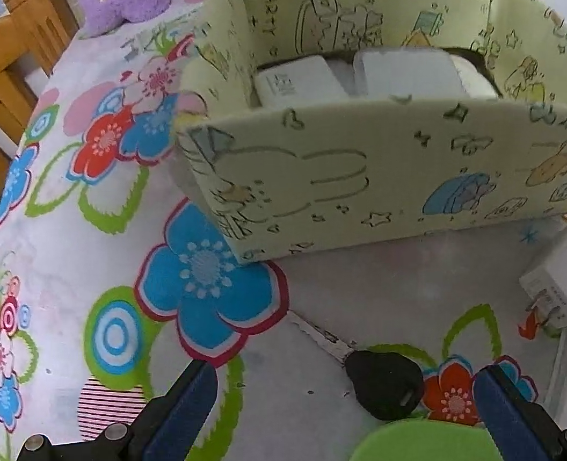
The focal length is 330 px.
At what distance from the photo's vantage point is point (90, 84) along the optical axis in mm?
270

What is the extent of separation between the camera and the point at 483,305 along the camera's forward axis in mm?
145

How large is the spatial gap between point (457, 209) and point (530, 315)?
0.080 metres

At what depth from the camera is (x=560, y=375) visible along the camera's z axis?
11.6 centimetres

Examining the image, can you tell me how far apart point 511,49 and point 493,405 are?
220 mm

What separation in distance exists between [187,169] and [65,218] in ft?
0.535

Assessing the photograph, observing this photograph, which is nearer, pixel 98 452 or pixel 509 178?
pixel 98 452

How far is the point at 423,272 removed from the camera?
15.6 cm

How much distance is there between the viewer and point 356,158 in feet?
0.311

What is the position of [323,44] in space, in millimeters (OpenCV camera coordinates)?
(22, -128, 201)

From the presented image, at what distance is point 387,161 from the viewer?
0.096 metres

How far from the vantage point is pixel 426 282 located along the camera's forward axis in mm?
154

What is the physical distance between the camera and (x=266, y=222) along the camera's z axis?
0.412 feet

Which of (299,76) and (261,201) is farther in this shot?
(299,76)

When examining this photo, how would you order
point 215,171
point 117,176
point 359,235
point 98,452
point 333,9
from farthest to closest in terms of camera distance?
point 117,176, point 333,9, point 359,235, point 215,171, point 98,452

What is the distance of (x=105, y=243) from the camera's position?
7.33 inches

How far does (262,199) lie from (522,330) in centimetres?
14.9

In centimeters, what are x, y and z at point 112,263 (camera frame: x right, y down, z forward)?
(-10.4, 1.6, 18.0)

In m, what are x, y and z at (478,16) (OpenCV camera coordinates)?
(0.130, -0.164, 0.173)

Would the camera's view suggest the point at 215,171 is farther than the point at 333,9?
No

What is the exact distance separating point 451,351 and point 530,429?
87mm

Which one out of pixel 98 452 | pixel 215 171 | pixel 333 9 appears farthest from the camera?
pixel 333 9

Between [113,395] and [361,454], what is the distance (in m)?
0.133
